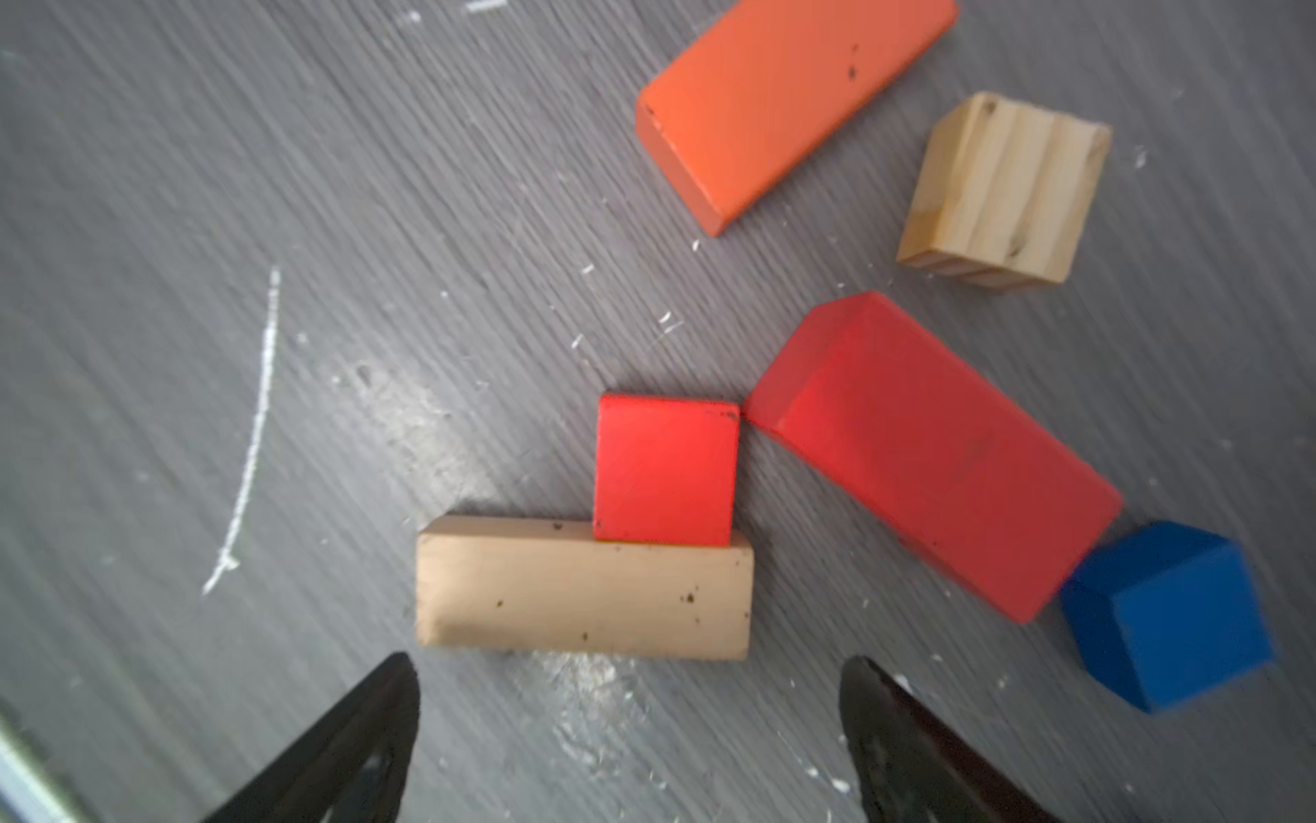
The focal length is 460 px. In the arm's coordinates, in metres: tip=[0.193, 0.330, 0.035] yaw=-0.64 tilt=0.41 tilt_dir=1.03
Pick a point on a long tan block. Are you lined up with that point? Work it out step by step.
Long tan block: pixel (518, 584)
Where the gripper would land: (633, 650)
Error right in the picture ≈ -0.025 m
Error up in the picture ≈ 0.015 m
Picture right, in the arm's axes = (cos(yaw), sin(yaw)) = (cos(-0.64), sin(-0.64)) = (0.802, -0.597)
Picture up, in the arm's axes = (-sin(yaw), cos(yaw)) = (0.597, 0.802)
Move = error right × picture right + error up × picture up = -0.025 × (0.802, -0.597) + 0.015 × (0.597, 0.802) = (-0.011, 0.027) m
Goal = tip + move = (0.193, 0.330) + (-0.011, 0.027) = (0.182, 0.357) m
Length of the move = √((-0.011)² + 0.027²) = 0.029 m
Lined up (within 0.02 m)? 0.029 ≥ 0.02, so no
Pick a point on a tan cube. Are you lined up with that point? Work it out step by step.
Tan cube: pixel (1012, 164)
Where the gripper would land: (633, 650)
Error right in the picture ≈ 0.076 m
Error up in the picture ≈ 0.096 m
Picture right, in the arm's axes = (cos(yaw), sin(yaw)) = (cos(-0.64), sin(-0.64)) = (0.802, -0.597)
Picture up, in the arm's axes = (-sin(yaw), cos(yaw)) = (0.597, 0.802)
Move = error right × picture right + error up × picture up = 0.076 × (0.802, -0.597) + 0.096 × (0.597, 0.802) = (0.118, 0.032) m
Goal = tip + move = (0.193, 0.330) + (0.118, 0.032) = (0.311, 0.362) m
Length of the move = √(0.118² + 0.032²) = 0.122 m
Lined up (within 0.02 m)? 0.122 ≥ 0.02, so no
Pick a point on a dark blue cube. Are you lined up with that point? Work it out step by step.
Dark blue cube: pixel (1158, 601)
Where the gripper would land: (633, 650)
Error right in the picture ≈ 0.112 m
Error up in the picture ≈ 0.011 m
Picture right, in the arm's axes = (cos(yaw), sin(yaw)) = (cos(-0.64), sin(-0.64)) = (0.802, -0.597)
Picture up, in the arm's axes = (-sin(yaw), cos(yaw)) = (0.597, 0.802)
Move = error right × picture right + error up × picture up = 0.112 × (0.802, -0.597) + 0.011 × (0.597, 0.802) = (0.096, -0.058) m
Goal = tip + move = (0.193, 0.330) + (0.096, -0.058) = (0.289, 0.272) m
Length of the move = √(0.096² + (-0.058)²) = 0.112 m
Lined up (within 0.02 m)? 0.112 ≥ 0.02, so no
